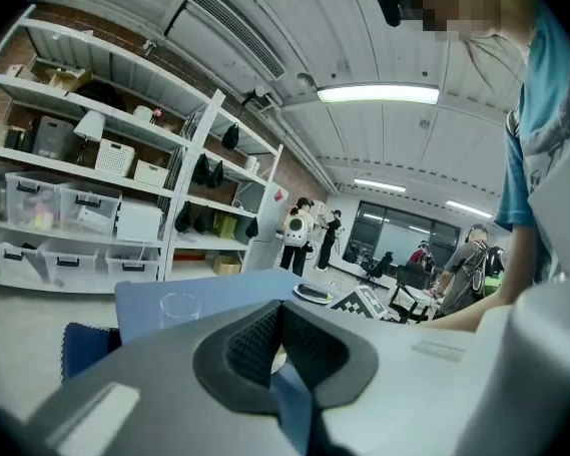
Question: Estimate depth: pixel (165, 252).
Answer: 1044 mm

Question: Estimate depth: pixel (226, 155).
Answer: 1883 mm

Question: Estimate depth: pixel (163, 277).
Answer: 1076 mm

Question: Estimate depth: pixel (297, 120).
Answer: 2382 mm

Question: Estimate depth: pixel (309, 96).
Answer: 1686 mm

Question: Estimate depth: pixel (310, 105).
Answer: 1717 mm

